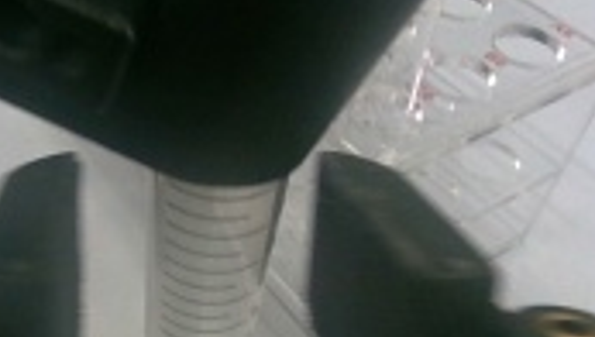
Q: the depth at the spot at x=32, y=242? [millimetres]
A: 82 millimetres
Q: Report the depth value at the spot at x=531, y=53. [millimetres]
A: 204 millimetres
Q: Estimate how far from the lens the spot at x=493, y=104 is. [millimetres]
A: 187 millimetres
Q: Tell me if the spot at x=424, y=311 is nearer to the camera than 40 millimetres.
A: no
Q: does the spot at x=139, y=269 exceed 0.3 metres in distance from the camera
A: no
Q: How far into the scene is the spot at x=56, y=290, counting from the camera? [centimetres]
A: 7.8 centimetres
